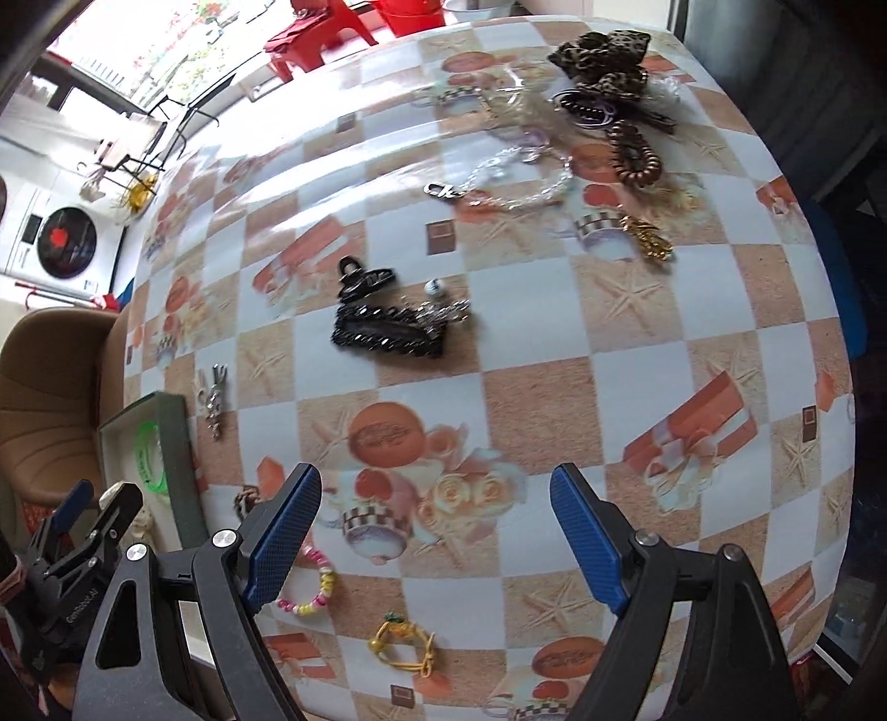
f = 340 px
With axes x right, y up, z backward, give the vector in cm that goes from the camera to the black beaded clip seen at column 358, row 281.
(-4.9, 6.2, -20.9)
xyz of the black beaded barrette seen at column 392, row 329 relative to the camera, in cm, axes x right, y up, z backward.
(-2.6, 3.1, -21.3)
